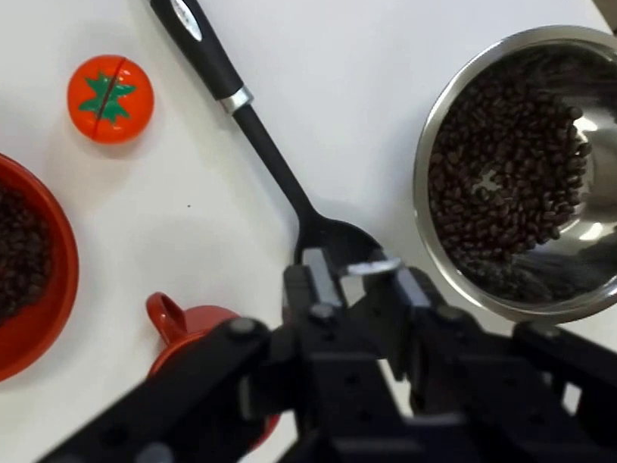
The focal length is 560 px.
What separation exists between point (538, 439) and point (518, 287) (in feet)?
1.17

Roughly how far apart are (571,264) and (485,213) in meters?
0.07

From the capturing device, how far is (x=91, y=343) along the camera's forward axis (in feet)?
1.35

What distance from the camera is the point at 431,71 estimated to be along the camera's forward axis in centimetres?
44.0

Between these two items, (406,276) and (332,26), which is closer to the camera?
(406,276)

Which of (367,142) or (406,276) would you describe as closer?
(406,276)

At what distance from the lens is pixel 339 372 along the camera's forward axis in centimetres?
10.1

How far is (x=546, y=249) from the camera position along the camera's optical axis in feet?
1.50

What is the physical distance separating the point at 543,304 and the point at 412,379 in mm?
310

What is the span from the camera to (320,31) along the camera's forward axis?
1.370 ft

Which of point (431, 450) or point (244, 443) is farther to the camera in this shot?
point (244, 443)

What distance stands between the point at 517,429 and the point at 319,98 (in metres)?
0.36

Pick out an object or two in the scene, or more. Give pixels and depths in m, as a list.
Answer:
- toy tomato [111,99]: 0.351 m

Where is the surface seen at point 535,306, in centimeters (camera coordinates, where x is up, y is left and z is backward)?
(-5.2, -15.7, -40.8)

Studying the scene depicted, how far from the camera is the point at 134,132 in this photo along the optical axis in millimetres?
364

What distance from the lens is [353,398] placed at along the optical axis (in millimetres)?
94

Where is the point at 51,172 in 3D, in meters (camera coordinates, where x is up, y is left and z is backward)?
(0.043, 0.187, -0.388)

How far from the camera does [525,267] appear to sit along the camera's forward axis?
447mm
